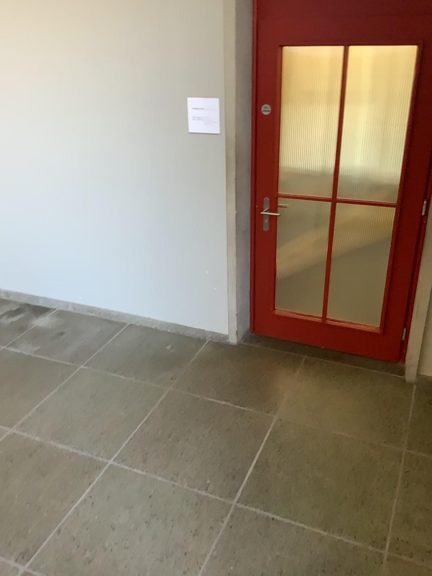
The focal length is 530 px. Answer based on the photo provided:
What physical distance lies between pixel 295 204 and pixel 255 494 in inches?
71.1

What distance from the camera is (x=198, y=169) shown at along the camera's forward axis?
3443mm

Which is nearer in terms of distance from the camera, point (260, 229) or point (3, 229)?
point (260, 229)

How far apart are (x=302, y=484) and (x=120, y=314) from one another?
211 centimetres

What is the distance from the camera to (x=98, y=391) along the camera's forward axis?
3.42 metres

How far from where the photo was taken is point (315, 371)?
356 centimetres

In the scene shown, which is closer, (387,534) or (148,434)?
(387,534)

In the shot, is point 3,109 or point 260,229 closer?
point 260,229

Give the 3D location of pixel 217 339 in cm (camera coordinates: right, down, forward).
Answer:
(1, 38, 391)

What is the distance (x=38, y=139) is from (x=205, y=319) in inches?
70.8

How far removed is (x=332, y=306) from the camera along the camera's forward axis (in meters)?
3.68

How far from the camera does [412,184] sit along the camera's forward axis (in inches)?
121

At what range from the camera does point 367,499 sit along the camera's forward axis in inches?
102

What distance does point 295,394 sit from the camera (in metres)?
3.34

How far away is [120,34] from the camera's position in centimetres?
325

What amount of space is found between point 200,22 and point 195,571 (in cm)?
285

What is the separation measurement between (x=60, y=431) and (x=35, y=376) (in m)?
0.63

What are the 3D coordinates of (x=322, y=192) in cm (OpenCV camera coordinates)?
(68, -61, 335)

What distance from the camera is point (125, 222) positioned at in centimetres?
386

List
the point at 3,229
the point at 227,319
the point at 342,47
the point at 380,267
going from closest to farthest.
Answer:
the point at 342,47
the point at 380,267
the point at 227,319
the point at 3,229

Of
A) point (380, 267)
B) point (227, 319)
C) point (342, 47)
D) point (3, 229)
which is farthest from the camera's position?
point (3, 229)

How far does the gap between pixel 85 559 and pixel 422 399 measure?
212cm

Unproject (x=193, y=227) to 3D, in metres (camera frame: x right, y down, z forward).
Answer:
(-0.16, -0.42, 3.65)
